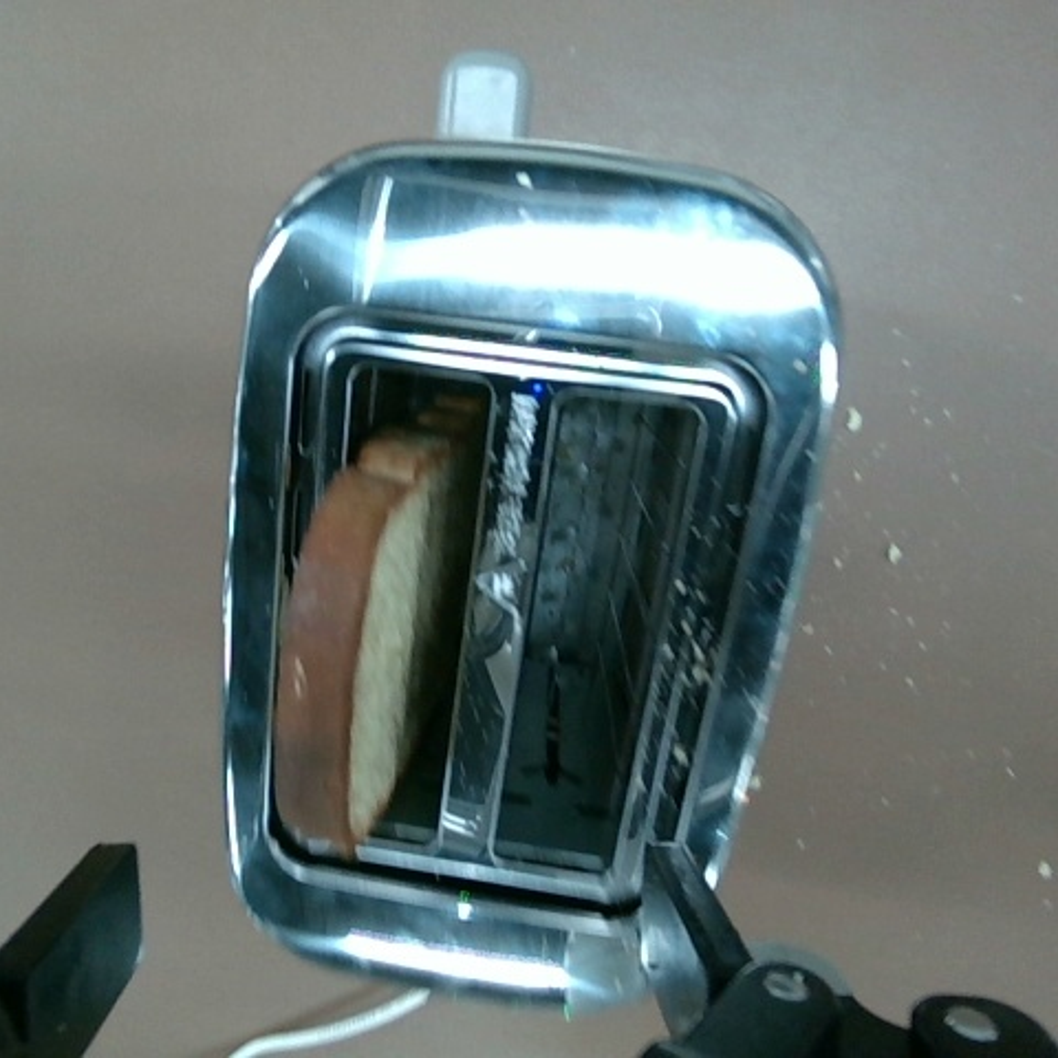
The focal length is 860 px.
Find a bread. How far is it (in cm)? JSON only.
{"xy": [375, 618], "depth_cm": 20.1}
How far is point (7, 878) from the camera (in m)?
0.51
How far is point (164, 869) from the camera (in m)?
0.49
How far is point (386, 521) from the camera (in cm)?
20.0
